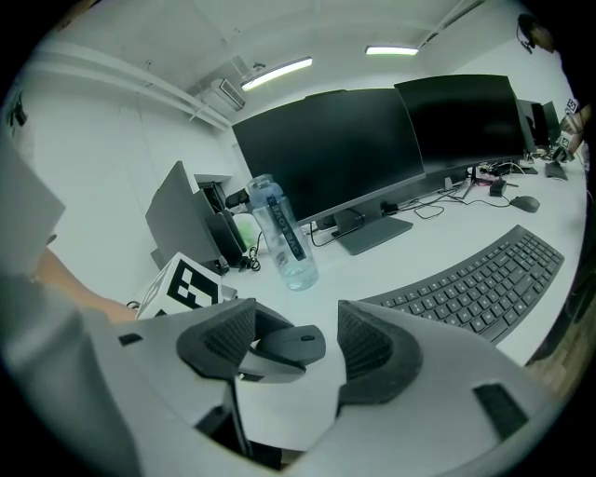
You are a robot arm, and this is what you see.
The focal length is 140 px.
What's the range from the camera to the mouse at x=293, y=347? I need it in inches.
I'd estimate 6.3 in.
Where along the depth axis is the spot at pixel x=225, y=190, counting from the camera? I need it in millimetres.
I'd say 2872 mm.
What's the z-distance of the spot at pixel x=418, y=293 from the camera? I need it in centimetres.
The depth is 15.3 cm.
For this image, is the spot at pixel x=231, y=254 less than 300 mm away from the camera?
No.
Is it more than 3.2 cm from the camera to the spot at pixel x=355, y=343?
Yes.
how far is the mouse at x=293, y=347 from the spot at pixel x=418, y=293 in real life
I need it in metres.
Looks like 0.188 m.
